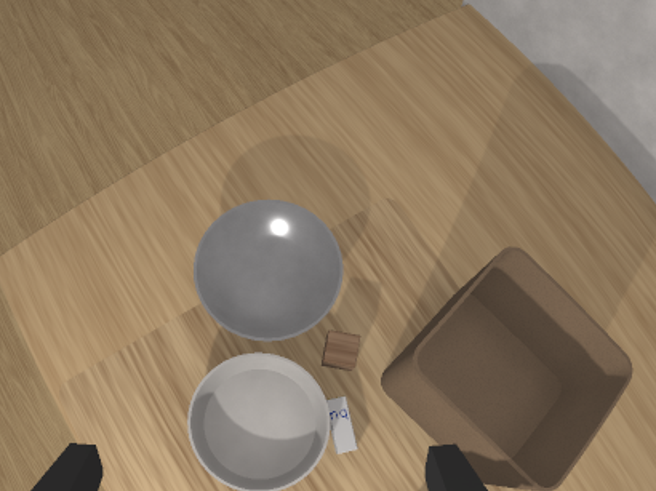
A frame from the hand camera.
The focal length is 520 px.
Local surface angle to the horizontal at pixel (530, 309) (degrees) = 90
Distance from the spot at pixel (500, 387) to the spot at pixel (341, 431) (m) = 0.171
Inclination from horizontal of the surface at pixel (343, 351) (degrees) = 0
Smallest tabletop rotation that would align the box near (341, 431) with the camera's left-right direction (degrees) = 77
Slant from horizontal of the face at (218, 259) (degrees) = 46
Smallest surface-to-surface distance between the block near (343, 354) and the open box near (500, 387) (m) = 0.030
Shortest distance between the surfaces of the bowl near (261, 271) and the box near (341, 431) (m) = 0.067
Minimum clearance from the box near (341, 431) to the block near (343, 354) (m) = 0.027
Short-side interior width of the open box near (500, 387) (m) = 0.137
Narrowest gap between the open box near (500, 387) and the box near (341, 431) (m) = 0.039
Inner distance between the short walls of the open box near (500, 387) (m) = 0.158
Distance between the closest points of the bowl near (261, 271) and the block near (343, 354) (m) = 0.014
